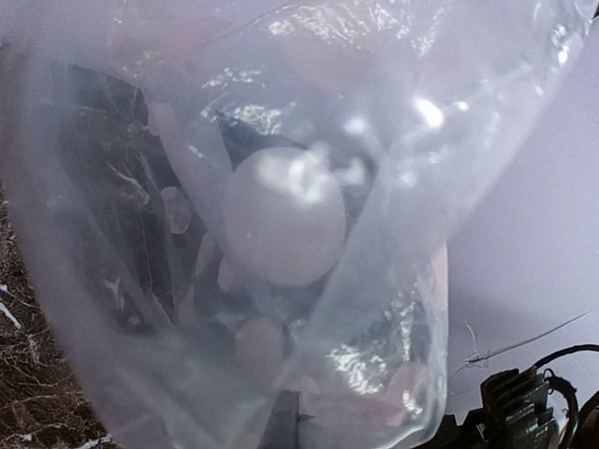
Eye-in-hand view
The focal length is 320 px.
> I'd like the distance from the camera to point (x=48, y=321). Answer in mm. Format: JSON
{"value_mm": 230}
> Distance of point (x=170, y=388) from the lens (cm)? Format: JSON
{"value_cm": 18.6}
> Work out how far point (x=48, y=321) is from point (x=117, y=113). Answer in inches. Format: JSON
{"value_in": 7.9}
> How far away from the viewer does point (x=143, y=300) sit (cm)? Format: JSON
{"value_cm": 20.3}
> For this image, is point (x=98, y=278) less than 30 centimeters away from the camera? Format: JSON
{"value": true}
